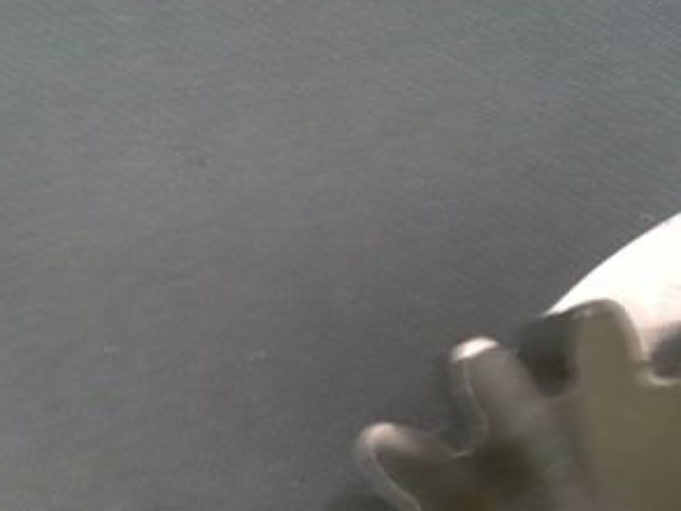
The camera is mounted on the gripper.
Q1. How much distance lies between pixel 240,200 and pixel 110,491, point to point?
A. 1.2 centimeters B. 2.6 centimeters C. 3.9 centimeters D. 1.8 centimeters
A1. C

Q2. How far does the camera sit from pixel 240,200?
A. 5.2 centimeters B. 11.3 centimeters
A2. B

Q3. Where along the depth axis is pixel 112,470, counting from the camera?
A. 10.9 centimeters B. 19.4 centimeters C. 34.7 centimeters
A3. A

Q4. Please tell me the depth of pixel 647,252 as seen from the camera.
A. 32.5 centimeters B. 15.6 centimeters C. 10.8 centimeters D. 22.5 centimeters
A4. C

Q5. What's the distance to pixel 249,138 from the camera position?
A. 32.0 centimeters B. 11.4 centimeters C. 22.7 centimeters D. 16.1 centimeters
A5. B

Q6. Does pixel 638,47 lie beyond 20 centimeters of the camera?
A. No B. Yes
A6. A

